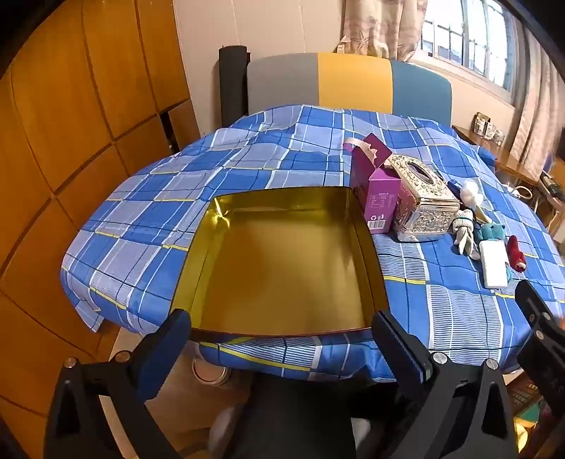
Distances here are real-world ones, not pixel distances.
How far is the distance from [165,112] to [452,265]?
1454 millimetres

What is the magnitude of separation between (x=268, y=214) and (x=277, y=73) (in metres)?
0.919

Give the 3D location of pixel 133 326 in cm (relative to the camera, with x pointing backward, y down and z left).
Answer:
(-33.4, 15.6, 28.8)

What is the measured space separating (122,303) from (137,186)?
0.494 metres

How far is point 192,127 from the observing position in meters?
1.272

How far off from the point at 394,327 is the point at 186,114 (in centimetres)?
156.6

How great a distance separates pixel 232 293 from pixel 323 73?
1080 mm

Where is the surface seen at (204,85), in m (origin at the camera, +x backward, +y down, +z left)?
(-1.105, -1.093, 0.517)

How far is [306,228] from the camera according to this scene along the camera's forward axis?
403 millimetres

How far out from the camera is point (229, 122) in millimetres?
1126

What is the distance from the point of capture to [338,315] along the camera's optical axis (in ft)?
0.937

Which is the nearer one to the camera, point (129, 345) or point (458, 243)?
point (458, 243)

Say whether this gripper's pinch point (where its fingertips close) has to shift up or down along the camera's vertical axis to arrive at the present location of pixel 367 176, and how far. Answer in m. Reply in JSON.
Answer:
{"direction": "up", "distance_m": 0.142}

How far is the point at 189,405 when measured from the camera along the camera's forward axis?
0.589 m

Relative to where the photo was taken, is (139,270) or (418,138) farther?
(418,138)

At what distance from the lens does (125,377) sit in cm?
5.2

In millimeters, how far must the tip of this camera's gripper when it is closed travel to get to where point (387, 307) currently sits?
165

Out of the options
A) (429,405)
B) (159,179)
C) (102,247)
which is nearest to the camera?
(429,405)

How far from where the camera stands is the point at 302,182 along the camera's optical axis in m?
0.506

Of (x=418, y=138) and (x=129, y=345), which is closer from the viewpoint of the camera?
(x=418, y=138)

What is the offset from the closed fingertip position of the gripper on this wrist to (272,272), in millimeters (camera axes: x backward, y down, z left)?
(-218, 7, 13)

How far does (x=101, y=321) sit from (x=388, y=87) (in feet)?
5.436

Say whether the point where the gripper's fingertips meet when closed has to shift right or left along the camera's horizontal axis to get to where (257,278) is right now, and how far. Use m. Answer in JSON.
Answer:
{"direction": "left", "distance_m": 0.036}

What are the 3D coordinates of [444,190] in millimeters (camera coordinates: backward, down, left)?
(-299, -101, -293)

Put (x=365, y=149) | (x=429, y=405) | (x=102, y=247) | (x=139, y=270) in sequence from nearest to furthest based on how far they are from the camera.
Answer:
(x=429, y=405) → (x=365, y=149) → (x=139, y=270) → (x=102, y=247)

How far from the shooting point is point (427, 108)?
76.3cm

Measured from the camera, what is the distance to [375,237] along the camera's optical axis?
0.368 metres
